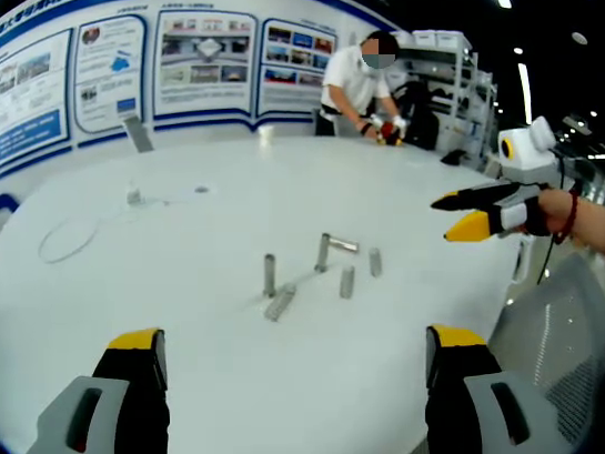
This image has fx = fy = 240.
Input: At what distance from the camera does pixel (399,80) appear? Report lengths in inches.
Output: 86.4
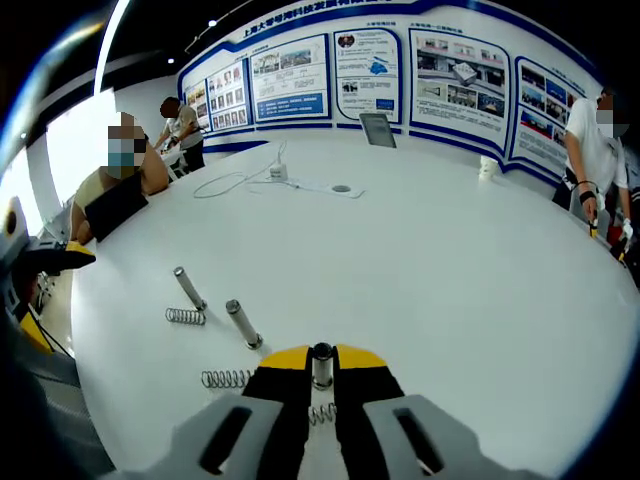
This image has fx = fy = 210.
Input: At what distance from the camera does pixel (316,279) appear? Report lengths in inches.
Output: 9.4
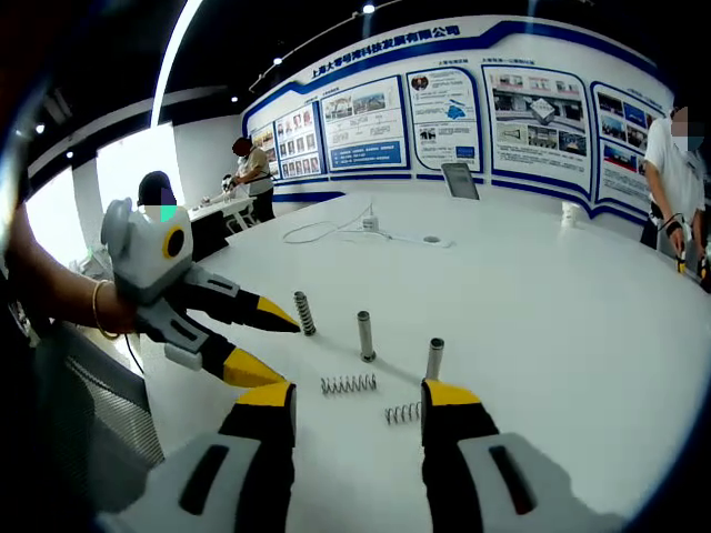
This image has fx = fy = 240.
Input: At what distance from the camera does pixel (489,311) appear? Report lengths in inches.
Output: 10.9
